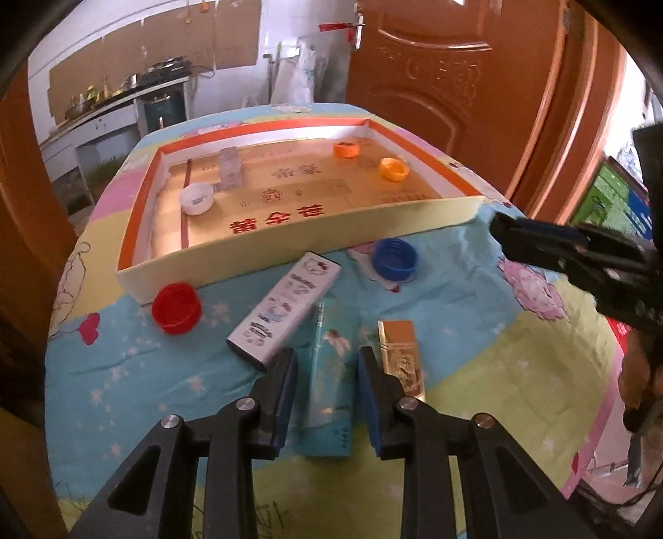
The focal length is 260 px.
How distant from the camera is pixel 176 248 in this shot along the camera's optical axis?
0.161m

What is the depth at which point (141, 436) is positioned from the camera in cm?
8.5

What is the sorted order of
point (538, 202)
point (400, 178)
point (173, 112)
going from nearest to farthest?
point (400, 178) → point (538, 202) → point (173, 112)

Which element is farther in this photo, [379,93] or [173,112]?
[173,112]

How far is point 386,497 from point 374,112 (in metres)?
1.059

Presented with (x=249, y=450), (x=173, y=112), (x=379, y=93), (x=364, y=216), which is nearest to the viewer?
(x=249, y=450)

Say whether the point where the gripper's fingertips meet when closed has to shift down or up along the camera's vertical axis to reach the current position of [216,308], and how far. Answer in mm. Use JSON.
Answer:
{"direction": "up", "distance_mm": 24}

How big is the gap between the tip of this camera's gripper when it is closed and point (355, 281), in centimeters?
5.1

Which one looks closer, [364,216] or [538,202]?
[364,216]

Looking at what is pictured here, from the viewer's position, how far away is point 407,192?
9.23 inches

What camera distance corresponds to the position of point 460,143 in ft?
1.785

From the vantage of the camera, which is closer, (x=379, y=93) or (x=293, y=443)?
(x=293, y=443)

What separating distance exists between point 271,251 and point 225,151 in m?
0.164

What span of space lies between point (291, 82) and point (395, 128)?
1.067 m

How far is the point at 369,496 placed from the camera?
0.085 m

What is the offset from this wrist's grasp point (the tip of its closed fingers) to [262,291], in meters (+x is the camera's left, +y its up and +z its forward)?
(0.040, 0.034, 0.018)

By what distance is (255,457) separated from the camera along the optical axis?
0.066 m

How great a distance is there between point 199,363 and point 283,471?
6.8 cm

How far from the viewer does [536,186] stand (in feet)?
1.386

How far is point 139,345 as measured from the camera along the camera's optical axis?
115mm

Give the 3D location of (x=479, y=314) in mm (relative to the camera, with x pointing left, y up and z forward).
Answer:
(-102, -17, 151)

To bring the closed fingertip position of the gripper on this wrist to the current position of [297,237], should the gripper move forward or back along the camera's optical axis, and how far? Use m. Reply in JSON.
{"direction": "forward", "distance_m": 0.019}

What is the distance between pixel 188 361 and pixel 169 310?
0.033 metres

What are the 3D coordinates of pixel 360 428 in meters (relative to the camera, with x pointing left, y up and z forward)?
(-0.015, -0.065, 0.106)

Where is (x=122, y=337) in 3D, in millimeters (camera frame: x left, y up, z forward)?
(125, -29, 115)

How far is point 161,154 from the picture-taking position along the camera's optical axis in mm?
230

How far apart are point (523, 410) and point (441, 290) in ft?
0.325
